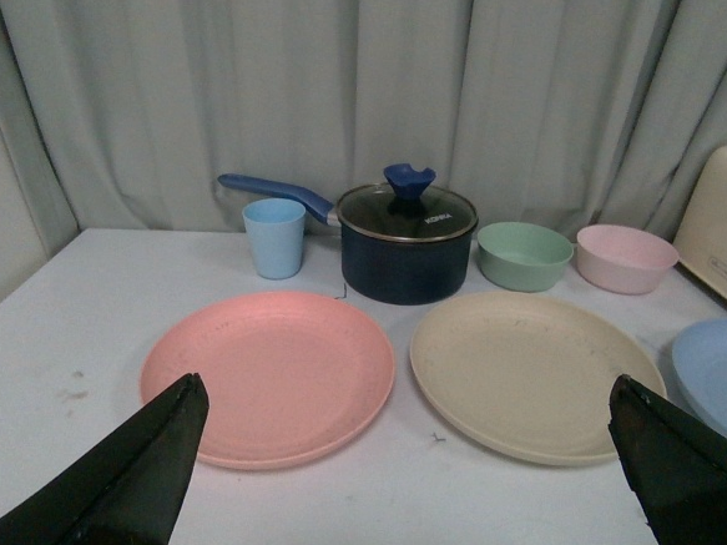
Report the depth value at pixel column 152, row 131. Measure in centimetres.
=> 62.4 centimeters
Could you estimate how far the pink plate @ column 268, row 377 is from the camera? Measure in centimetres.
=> 46.9 centimeters
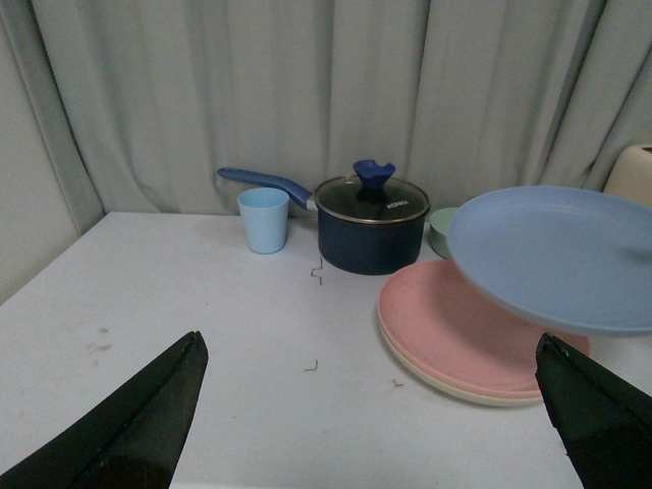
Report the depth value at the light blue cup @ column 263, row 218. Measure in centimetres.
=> 58.5 centimeters
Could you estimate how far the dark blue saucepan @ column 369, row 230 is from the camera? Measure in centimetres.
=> 53.6 centimeters
